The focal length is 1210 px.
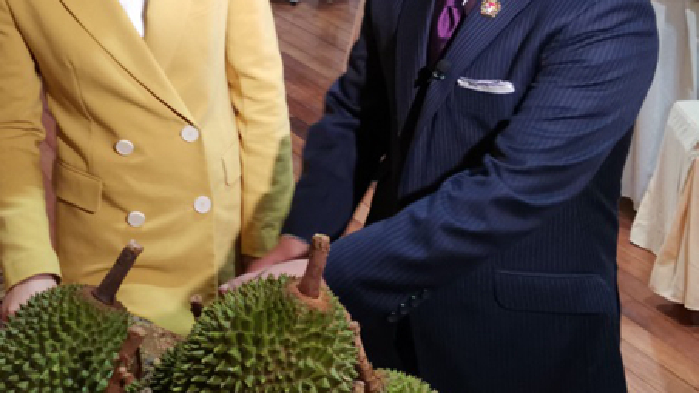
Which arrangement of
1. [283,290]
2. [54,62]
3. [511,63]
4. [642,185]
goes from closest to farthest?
[283,290] → [511,63] → [54,62] → [642,185]

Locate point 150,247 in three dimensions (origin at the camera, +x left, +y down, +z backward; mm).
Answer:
(293, 75, -1762)

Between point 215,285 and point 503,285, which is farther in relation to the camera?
point 215,285

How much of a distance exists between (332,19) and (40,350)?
6.14 m

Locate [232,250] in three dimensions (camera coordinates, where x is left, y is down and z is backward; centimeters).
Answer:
(18, 8, -186)

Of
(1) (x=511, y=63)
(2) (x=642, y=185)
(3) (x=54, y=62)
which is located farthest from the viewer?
(2) (x=642, y=185)

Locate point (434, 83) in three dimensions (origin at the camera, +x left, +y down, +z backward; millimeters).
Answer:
(-99, -134, -1444)

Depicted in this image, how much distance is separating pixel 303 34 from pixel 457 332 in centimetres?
507

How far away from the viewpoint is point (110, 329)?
769 mm

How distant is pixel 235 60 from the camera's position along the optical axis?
6.07 feet

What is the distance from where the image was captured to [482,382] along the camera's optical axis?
5.03 ft

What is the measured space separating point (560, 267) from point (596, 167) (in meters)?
0.17

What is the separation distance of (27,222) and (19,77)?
234 millimetres

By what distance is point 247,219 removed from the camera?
1874 mm

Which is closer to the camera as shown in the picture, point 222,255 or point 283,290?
point 283,290

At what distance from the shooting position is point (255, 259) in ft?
6.24

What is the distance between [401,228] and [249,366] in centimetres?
59

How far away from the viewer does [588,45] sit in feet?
4.45

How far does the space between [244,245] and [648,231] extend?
2.57 metres

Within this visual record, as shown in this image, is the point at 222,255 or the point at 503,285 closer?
the point at 503,285

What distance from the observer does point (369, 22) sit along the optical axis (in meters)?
1.67

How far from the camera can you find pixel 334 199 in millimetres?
1599

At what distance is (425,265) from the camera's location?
1318 millimetres
